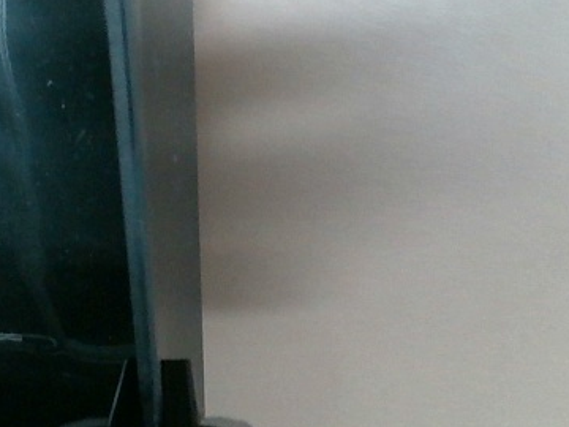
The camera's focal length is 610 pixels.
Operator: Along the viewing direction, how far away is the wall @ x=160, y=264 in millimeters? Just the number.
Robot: 134
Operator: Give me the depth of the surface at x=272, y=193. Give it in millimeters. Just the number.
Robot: 273
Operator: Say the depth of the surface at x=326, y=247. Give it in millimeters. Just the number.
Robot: 280
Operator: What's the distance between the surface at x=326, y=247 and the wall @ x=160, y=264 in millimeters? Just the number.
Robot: 153
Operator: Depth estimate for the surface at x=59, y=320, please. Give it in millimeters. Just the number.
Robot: 252
